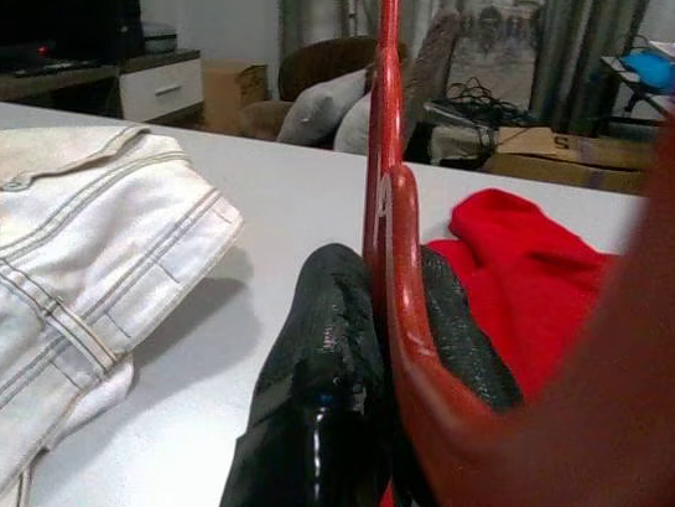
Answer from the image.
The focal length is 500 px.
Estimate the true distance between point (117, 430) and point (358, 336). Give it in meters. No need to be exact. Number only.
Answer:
0.27
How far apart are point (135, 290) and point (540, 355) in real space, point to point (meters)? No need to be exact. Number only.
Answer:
0.25
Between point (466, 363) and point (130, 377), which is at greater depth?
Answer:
point (130, 377)
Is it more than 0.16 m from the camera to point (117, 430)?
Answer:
yes
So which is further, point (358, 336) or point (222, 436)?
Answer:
point (222, 436)
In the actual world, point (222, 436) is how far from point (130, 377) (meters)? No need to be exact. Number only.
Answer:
0.07
